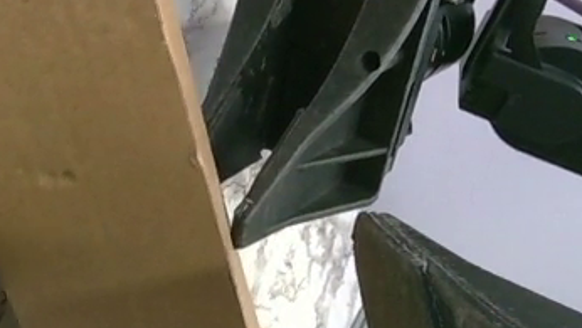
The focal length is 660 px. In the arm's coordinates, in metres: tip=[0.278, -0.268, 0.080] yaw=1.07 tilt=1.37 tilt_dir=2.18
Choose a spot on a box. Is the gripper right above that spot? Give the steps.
Box: pixel (79, 189)
Where the gripper would land: (171, 228)
Error right in the picture ≈ -0.023 m
Error up in the picture ≈ 0.007 m
Picture right, in the arm's axes = (cos(yaw), sin(yaw)) = (cos(1.07), sin(1.07)) = (0.480, 0.877)
Picture up, in the arm's axes = (-sin(yaw), cos(yaw)) = (-0.877, 0.480)
Move = error right × picture right + error up × picture up = -0.023 × (0.480, 0.877) + 0.007 × (-0.877, 0.480) = (-0.017, -0.017) m
New position = tip + move = (0.278, -0.268) + (-0.017, -0.017) = (0.261, -0.285) m
Distance to move = √((-0.017)² + (-0.017)²) = 0.024 m
Lined up (within 0.02 m)? 0.024 ≥ 0.02, so no
